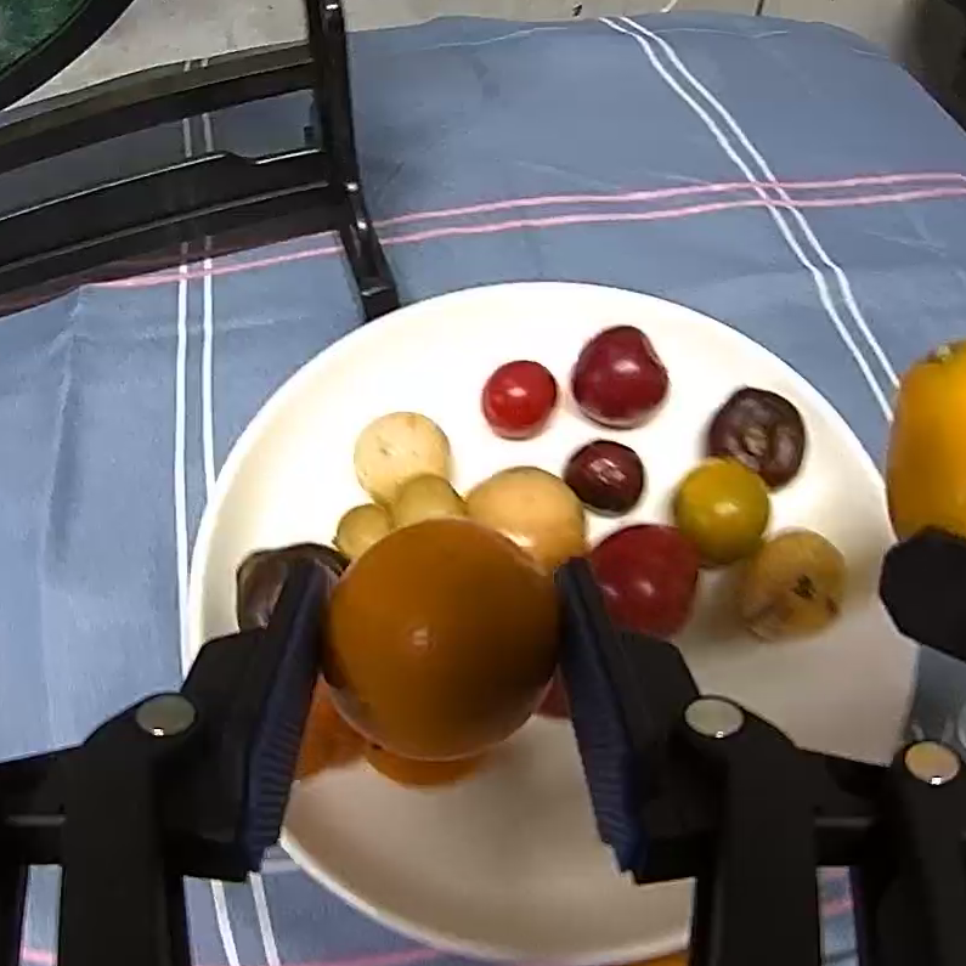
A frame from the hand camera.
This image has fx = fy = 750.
The red fruit seen at x=615, y=378 — how wide is it in reality? No need to be exact.
Looks like 4 centimetres.
distance from camera to the red fruit seen at x=615, y=378? No need to be exact.
Roughly 28 centimetres from the viewpoint.
Depth comparison between the white plate seen at x=486, y=866 and the pale round fruit seen at x=527, y=504: which is farther?
That would be the pale round fruit.
